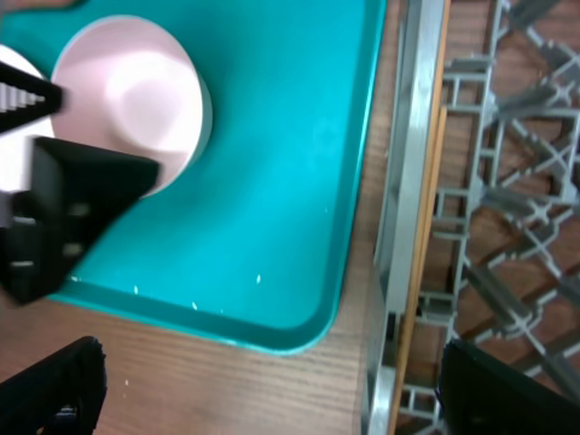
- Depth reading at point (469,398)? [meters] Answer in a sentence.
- It's about 0.084 metres away.
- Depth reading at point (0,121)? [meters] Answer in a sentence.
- It's about 0.205 metres away.
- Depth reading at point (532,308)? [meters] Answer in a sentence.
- It's about 0.265 metres away.
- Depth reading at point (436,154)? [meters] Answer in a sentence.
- It's about 0.194 metres away.
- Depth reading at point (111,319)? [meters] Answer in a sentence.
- It's about 0.349 metres away.
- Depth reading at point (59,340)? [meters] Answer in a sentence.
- It's about 0.366 metres away.
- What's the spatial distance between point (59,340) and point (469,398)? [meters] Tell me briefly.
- 0.392 metres or so.
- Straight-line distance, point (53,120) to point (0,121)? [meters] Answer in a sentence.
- They're about 0.071 metres apart.
